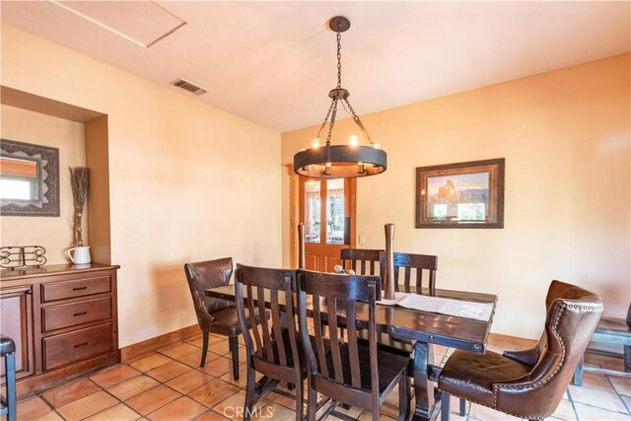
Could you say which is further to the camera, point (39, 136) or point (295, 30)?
point (39, 136)

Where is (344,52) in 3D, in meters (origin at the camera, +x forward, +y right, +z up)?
(2.62, 0.26, 1.39)

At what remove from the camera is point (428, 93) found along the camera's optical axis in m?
3.50

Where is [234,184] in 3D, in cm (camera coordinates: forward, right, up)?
(419, -115, 36)

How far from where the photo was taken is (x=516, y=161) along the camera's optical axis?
317 centimetres

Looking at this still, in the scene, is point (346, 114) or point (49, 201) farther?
point (346, 114)

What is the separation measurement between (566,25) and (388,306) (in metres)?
2.55

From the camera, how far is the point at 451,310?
1916mm

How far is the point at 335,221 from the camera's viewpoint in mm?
4574

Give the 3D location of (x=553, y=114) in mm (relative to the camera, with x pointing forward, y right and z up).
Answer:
(2996, 2407, 967)

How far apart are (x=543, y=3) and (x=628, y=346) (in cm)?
275

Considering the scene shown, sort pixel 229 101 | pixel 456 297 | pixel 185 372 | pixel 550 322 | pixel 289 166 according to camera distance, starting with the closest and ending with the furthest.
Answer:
1. pixel 550 322
2. pixel 456 297
3. pixel 185 372
4. pixel 229 101
5. pixel 289 166

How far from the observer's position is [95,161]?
3014mm

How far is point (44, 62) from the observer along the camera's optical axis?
248 cm

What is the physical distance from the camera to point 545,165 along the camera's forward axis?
3.03 m

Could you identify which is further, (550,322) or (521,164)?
(521,164)

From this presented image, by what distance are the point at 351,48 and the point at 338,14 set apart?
45 cm

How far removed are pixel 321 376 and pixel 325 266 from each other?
9.89 ft

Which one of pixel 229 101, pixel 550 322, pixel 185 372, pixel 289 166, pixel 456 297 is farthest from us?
pixel 289 166

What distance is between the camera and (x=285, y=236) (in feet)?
16.5

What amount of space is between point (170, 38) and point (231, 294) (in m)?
2.14

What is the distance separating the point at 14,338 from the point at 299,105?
3529mm

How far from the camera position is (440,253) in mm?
3588
